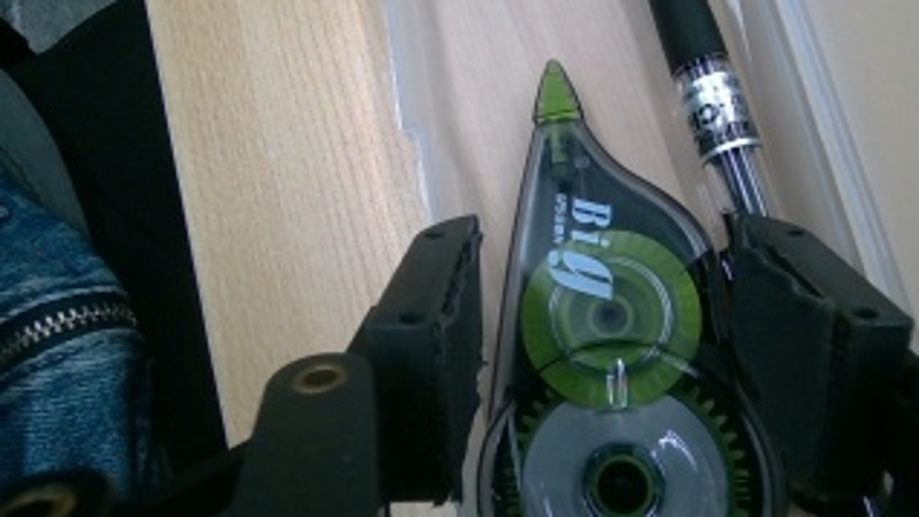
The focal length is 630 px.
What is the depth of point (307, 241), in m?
0.13
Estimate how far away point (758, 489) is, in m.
0.09
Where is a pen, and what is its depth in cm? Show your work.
Position in the image: (709, 88)
Edge pixels: (664, 53), (719, 35)
Apparent size = √((719 − 664)² + (53 − 35)²) = 58 px
Actual size ≈ 1.1 cm
Distance = focal length × actual size ÷ apparent size = 630 × 1.1 ÷ 58 = 11.9 cm
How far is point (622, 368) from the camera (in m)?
0.09
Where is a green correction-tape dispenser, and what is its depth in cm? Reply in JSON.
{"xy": [628, 472], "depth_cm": 8.7}
